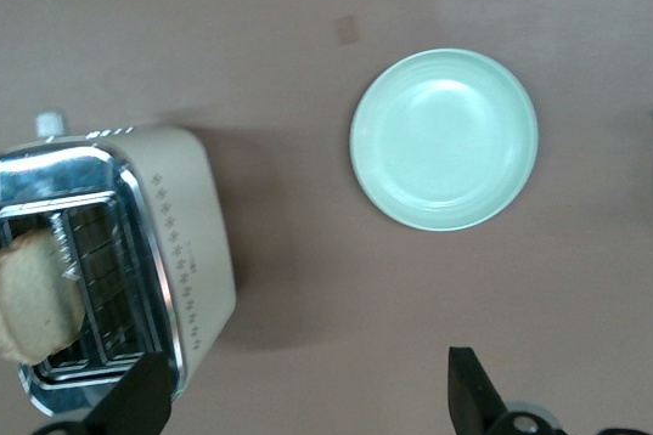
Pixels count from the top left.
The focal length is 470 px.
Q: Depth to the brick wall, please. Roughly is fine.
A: I can't find the brick wall in this picture.
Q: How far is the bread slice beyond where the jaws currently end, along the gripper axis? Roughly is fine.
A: Around 21cm
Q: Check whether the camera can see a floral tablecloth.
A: No
